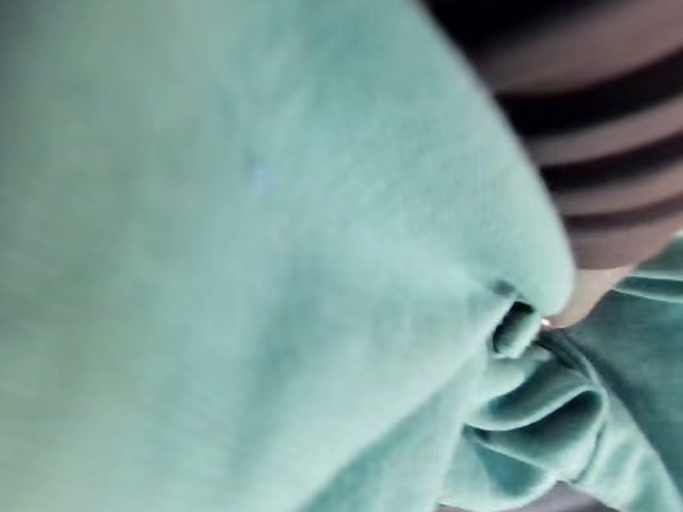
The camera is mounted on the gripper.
the point at [525, 38] depth value - 0.057 metres
range the point at [550, 183] to the point at [525, 38] - 0.031 metres
dist the point at [300, 454] to the point at [563, 384] - 0.077 metres
camera proximity the point at [563, 384] vs the point at [407, 138] - the point at [407, 138]
the point at [300, 454] distance from viewpoint - 0.062 metres
distant one of the point at [550, 183], the point at [420, 12] - the point at [550, 183]
measured depth of the point at [298, 21] - 0.055 metres
